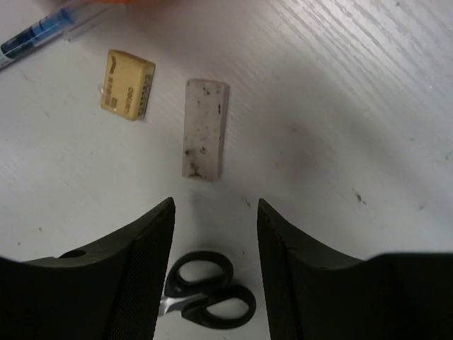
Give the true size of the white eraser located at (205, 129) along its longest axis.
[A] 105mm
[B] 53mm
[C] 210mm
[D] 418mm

[B] 53mm

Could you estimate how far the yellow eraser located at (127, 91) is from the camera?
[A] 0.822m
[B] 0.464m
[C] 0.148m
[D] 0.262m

[C] 0.148m

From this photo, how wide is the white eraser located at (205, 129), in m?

0.022m

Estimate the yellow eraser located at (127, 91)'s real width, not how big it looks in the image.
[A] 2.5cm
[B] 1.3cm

[A] 2.5cm

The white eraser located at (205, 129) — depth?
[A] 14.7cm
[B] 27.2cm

[A] 14.7cm

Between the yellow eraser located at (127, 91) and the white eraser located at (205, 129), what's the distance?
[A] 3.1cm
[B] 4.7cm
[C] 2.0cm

[B] 4.7cm

